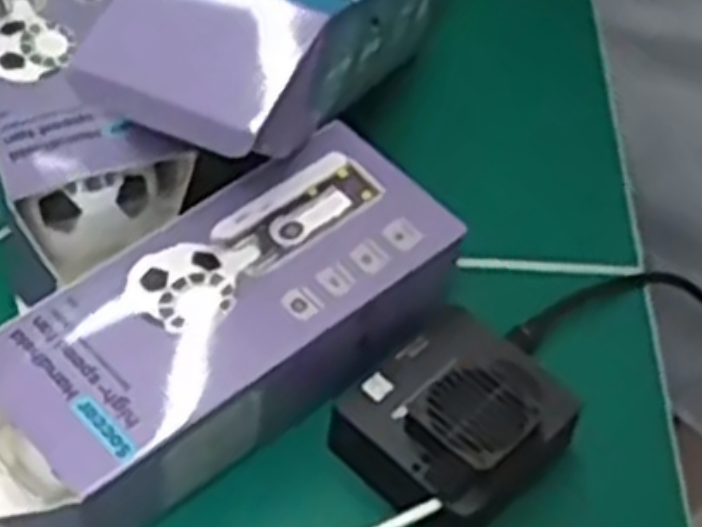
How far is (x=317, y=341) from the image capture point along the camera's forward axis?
1.540 ft

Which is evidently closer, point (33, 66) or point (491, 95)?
point (33, 66)

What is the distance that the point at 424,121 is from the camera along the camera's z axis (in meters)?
0.710

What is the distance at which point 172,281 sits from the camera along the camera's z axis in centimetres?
47.2

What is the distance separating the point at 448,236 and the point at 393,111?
23.0cm

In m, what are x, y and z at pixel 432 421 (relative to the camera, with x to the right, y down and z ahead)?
(0.031, 0.060, 0.470)

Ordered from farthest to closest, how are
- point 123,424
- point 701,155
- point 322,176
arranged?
point 701,155, point 322,176, point 123,424

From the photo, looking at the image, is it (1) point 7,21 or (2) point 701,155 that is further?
(2) point 701,155

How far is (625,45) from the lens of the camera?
1.033 metres

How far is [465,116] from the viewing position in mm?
698

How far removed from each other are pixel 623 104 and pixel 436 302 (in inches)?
23.94

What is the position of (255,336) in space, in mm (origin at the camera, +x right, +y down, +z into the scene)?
(-36, 28, 461)

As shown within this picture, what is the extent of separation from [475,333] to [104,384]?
161mm

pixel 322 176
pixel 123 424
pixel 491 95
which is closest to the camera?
pixel 123 424

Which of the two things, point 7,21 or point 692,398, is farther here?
point 692,398

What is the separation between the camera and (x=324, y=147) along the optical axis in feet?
1.724

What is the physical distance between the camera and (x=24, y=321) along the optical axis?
45.7cm

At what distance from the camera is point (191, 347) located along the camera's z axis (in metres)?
0.454

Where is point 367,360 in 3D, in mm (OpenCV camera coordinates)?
(7, 40, 501)

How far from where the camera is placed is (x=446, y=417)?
1.543ft

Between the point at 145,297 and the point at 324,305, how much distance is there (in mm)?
68

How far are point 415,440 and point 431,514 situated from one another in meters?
0.029

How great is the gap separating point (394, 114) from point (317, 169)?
0.687ft
